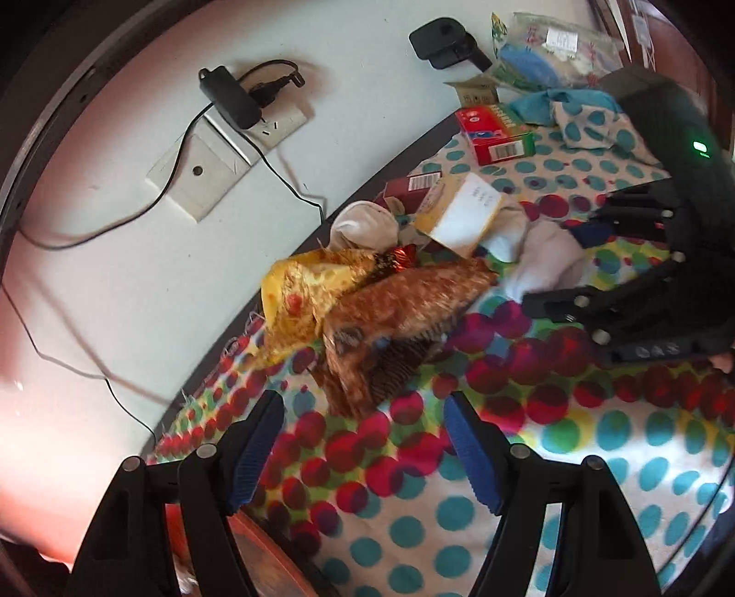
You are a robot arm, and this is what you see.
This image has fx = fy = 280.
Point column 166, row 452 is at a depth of 29.8 centimetres.
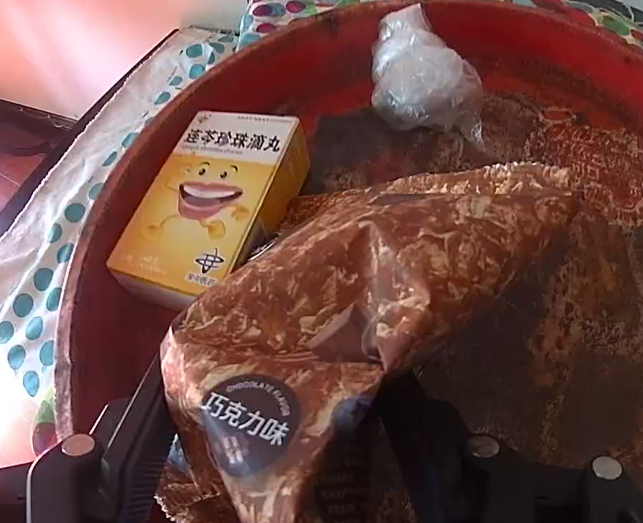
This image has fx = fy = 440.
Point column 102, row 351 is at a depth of 14.5 centimetres.
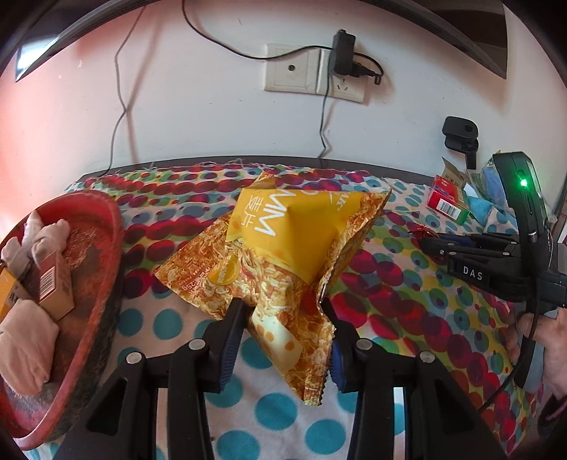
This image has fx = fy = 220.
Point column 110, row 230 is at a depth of 19.2 centimetres.
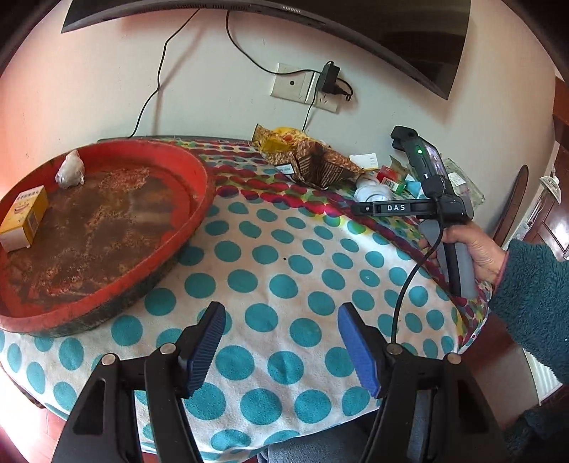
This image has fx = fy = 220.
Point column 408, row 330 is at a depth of 17.4 centimetres.
